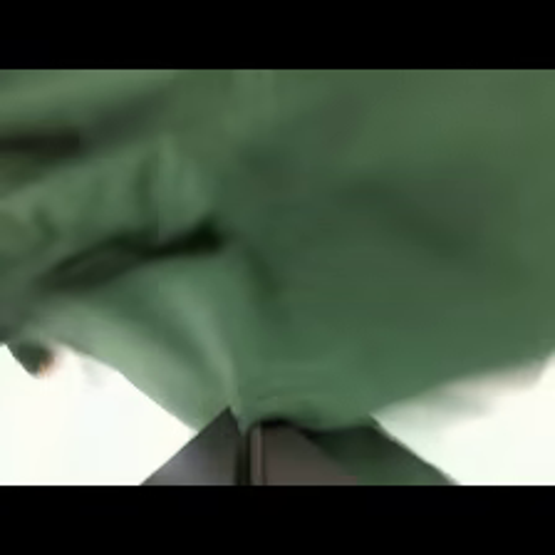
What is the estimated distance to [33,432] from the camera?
0.576m

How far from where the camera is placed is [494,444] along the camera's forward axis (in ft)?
0.983

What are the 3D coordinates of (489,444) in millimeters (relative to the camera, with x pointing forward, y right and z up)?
(301, 131, -72)

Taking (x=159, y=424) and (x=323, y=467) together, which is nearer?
(x=323, y=467)

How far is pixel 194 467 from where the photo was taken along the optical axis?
5.52 inches

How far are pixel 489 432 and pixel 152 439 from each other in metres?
0.268

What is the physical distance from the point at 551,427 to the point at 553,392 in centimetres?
1.7

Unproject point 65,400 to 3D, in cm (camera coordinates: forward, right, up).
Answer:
(53.7, -16.6, -8.7)

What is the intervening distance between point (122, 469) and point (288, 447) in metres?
0.377

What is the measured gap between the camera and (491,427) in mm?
300

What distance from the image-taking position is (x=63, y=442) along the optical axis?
547 millimetres

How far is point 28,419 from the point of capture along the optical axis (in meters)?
0.578

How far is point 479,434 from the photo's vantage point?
30.4 centimetres

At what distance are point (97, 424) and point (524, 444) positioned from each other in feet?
1.157

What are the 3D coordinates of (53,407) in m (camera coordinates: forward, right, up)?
(0.550, -0.182, -0.096)

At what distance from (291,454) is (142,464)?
358 millimetres

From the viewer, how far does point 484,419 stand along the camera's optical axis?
302 mm

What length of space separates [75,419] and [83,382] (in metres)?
0.041

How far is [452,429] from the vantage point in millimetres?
313
